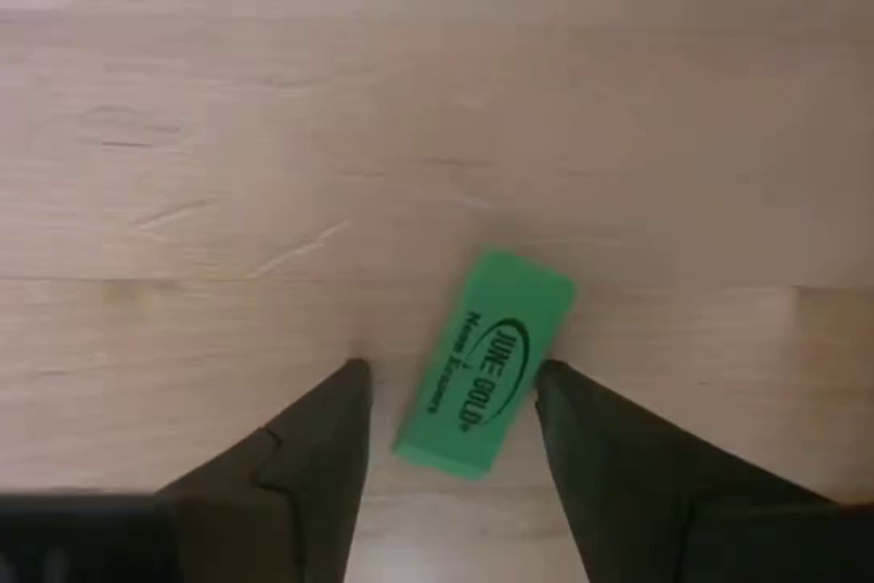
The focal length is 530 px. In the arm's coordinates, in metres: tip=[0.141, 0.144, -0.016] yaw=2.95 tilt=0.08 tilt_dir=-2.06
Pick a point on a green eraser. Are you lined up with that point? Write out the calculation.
Green eraser: at (484, 363)
Where the gripper would land: (459, 379)
Offset right in the picture ≈ 0.004 m
Offset up in the picture ≈ 0.006 m
Picture right, in the arm's axes = (cos(yaw), sin(yaw)) = (cos(2.95), sin(2.95)) = (-0.982, 0.190)
Picture up, in the arm's axes = (-sin(yaw), cos(yaw)) = (-0.190, -0.982)
Move = offset right · picture right + offset up · picture up = 0.004 · (-0.982, 0.190) + 0.006 · (-0.190, -0.982) = (-0.005, -0.005) m
Goal = tip + move = (0.141, 0.144) + (-0.005, -0.005) = (0.136, 0.139) m
Length of the move = √((-0.005)² + (-0.005)²) = 0.007 m
Lined up (within 0.02 m)? 0.007 < 0.02, so yes
